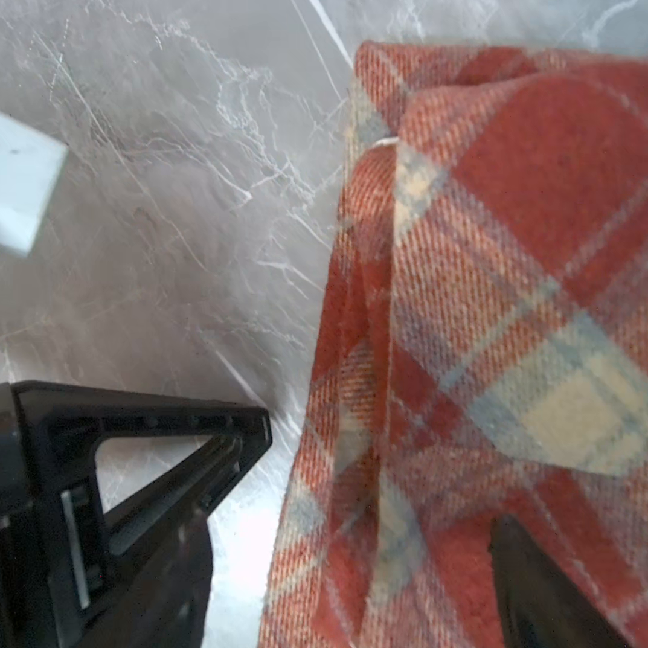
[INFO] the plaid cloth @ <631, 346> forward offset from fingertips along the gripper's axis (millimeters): 31
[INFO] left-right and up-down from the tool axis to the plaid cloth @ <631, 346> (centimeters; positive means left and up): (-7.8, 2.8)
